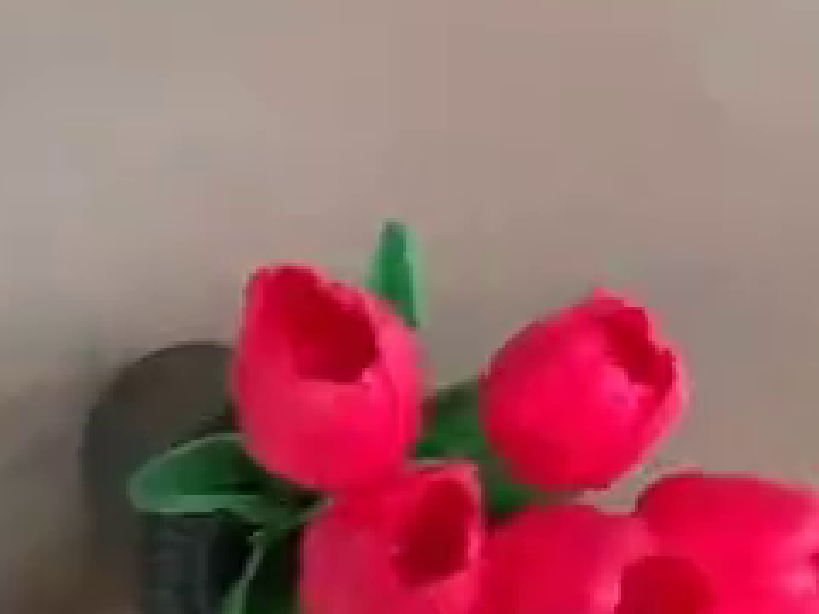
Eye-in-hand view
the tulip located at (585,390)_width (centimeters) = 3.8
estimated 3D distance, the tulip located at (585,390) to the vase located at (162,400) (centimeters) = 26.5
